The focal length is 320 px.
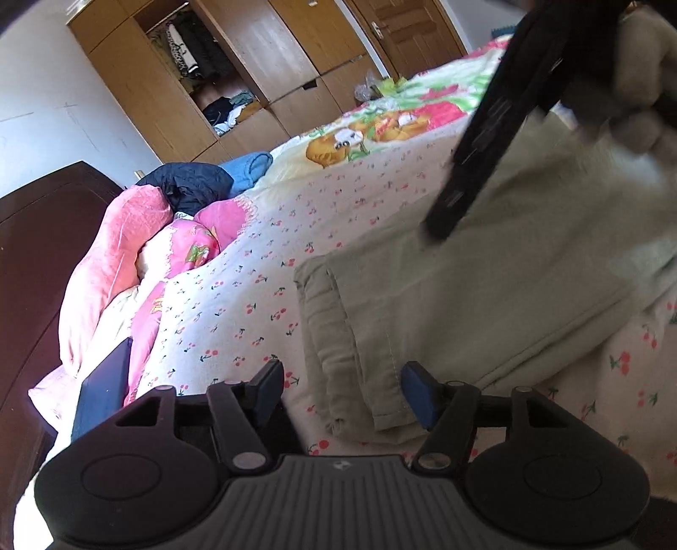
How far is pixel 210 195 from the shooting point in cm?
77.0

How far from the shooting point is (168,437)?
0.201 feet

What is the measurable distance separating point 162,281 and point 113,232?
7.31 inches

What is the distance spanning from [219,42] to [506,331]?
2.292m

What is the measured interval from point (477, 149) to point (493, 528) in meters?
0.133

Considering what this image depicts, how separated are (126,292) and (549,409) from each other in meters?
0.722

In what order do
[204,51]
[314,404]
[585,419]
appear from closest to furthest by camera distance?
[585,419] → [314,404] → [204,51]

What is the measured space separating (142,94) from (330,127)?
66.16 inches

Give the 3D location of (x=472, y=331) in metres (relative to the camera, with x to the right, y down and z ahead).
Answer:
(0.069, 0.020, 0.155)

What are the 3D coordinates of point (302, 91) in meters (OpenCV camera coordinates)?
(-0.264, -1.377, 1.831)

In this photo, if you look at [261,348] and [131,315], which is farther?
[131,315]

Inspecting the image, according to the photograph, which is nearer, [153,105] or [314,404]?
[314,404]

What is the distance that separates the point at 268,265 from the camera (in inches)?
14.78

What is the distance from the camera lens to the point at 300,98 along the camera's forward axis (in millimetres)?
1856

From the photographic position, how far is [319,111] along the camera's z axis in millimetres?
1928

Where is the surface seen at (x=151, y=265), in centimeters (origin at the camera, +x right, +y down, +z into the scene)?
(-46.9, -6.6, 67.5)

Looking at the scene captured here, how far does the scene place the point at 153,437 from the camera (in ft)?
0.198

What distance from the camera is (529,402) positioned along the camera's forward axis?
79 millimetres

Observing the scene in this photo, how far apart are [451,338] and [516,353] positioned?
36 millimetres

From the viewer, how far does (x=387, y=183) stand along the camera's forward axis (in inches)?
14.61

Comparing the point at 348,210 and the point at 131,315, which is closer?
the point at 348,210

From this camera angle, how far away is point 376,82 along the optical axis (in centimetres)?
172.7

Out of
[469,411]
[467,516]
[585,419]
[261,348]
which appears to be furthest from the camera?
[261,348]
